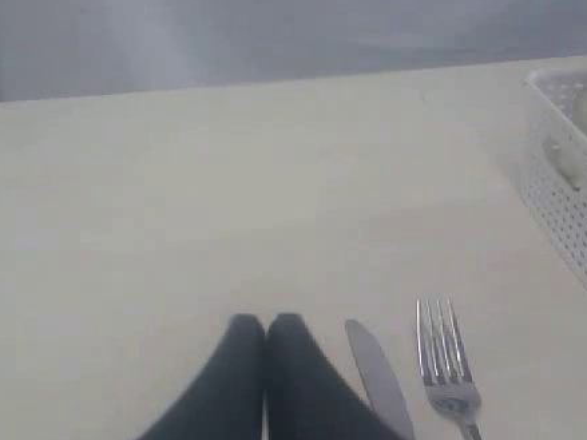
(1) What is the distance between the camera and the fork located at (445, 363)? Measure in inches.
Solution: 14.3
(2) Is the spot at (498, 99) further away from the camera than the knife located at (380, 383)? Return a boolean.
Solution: true
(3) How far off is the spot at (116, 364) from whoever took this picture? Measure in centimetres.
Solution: 36.5
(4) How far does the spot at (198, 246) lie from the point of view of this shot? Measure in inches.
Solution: 17.8
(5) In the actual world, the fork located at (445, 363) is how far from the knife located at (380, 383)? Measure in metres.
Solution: 0.039
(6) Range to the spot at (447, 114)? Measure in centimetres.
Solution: 61.8
